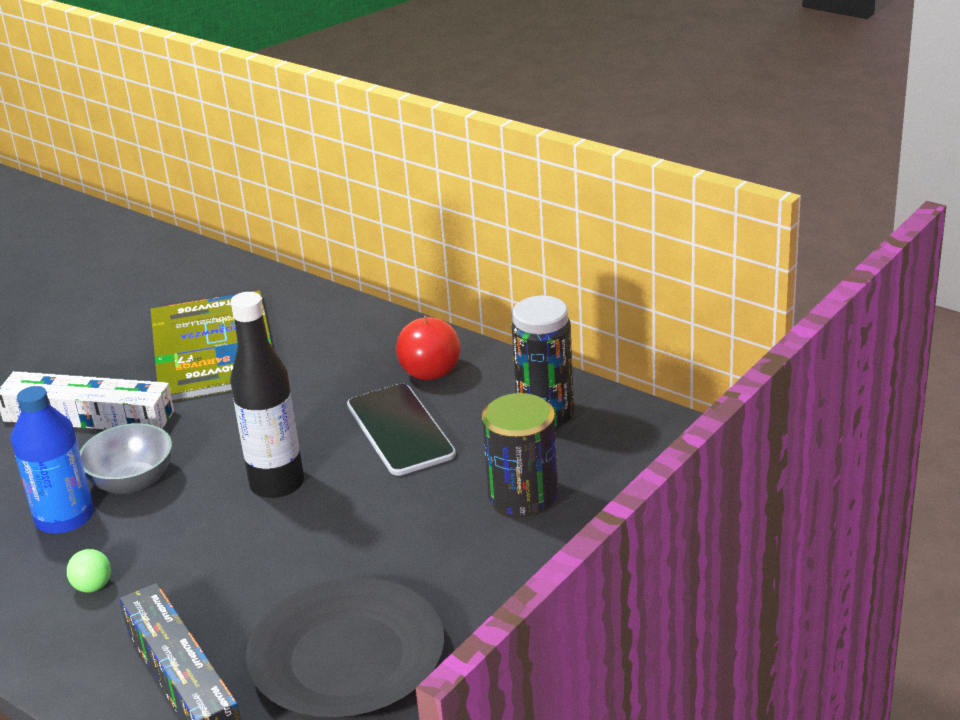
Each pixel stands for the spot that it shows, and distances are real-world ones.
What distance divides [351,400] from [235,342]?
0.668ft

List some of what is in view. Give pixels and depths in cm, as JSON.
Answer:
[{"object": "can", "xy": [520, 454], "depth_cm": 158.7}]

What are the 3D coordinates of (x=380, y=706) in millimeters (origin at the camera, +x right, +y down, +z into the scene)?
(-88, 308, 1396)

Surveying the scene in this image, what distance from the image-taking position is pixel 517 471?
62.93 inches

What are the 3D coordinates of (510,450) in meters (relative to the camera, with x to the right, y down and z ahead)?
(0.031, 0.091, 1.585)

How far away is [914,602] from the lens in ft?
7.870

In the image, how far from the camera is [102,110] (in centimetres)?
229.7

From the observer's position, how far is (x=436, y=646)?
4.781 ft

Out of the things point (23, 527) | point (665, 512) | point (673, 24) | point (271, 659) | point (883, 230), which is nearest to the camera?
point (665, 512)

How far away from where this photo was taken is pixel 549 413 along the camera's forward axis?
1.596 meters

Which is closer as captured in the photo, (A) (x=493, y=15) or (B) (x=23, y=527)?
(B) (x=23, y=527)

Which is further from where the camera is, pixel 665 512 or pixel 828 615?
pixel 828 615

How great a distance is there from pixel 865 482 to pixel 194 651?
2.141ft

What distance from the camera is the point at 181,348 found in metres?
1.932

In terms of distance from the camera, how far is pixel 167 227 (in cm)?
222.5

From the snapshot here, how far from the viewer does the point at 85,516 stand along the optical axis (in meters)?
1.671

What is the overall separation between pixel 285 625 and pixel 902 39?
10.537 feet

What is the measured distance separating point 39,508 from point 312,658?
0.371m
